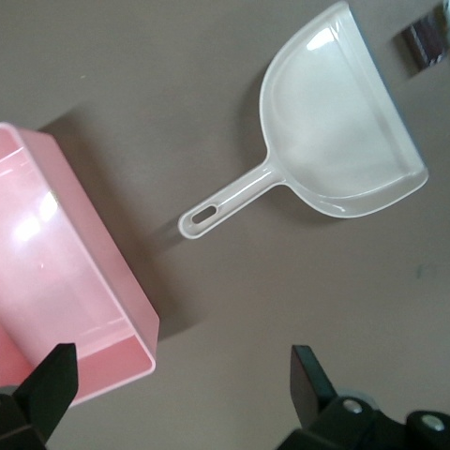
Please give the horizontal and the vertical move that line up the jaws with the block @ column 422, row 45. Use a full sentence.
Answer: Pointing the fingers straight at the block @ column 422, row 45 calls for a shift of 10.1 inches to the right and 9.8 inches up.
To center the gripper on the dustpan @ column 339, row 131, go left or right? Use a full sentence.
Answer: With respect to the fingers, the dustpan @ column 339, row 131 is located on the right.
Along the direction of approach, how far does the dustpan @ column 339, row 131 lie ahead of the tips? Use a full sentence.
Answer: Moving straight along its axis, the tool tip reaches the level of the dustpan @ column 339, row 131 after 11.6 inches.
In the robot's wrist image, does the tool tip move up or down to aim at the dustpan @ column 339, row 131? Use a full sentence.
Answer: Pointing the TCP at the dustpan @ column 339, row 131 means moving it in the image up.
